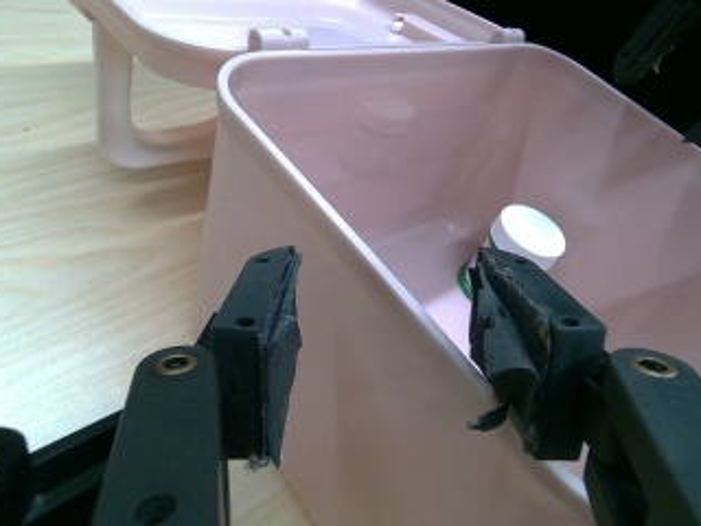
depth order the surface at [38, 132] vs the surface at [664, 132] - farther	the surface at [38, 132]
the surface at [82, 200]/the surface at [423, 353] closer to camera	the surface at [423, 353]
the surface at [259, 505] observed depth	7 in
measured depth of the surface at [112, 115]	9 in
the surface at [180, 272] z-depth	9 in
